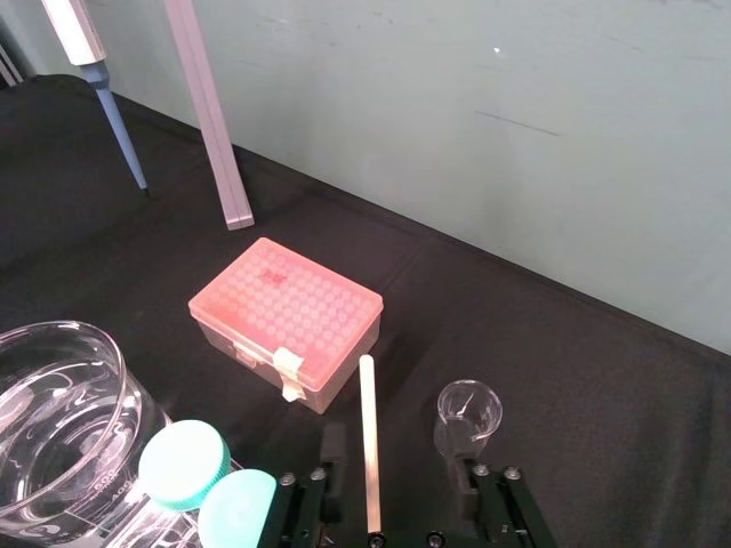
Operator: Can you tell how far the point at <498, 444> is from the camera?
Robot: 12.3 in
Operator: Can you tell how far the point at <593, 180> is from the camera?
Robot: 24.2 in
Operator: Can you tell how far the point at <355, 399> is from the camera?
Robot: 13.1 in
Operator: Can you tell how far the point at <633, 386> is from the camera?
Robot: 13.4 in
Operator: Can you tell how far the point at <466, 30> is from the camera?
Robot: 22.5 in
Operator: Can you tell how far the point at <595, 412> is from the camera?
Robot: 12.9 in
